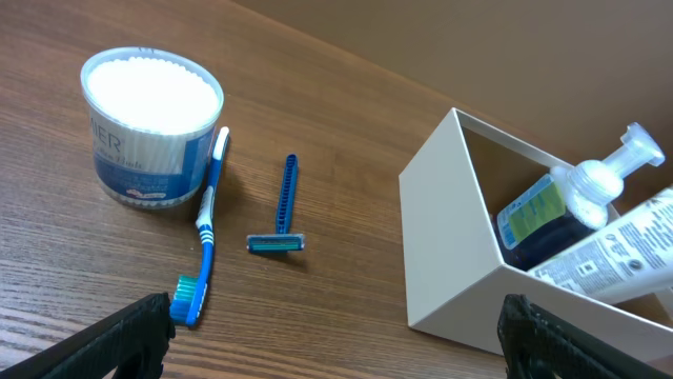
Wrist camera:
Input: How far are the blue toothbrush at (x=192, y=285) and the container at (x=150, y=162) from each other?
Output: 3.3 in
Input: please estimate depth for the container at (x=150, y=162)
Output: 8.4 in
Input: Length of the container at (x=150, y=162) (longest side)?
Output: 4.3 in
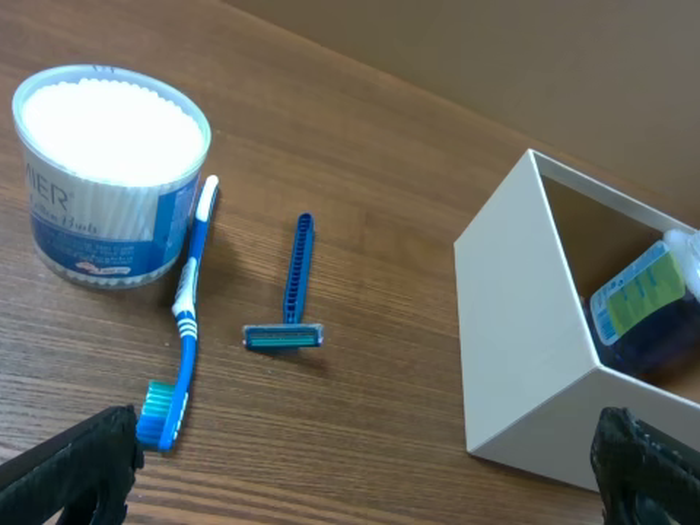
Input: How far are the container at (x=107, y=225) and the blue toothbrush at (x=165, y=403) from each other?
Output: 3.4 in
Input: please estimate depth for the container at (x=107, y=225)
Output: 8.4 in
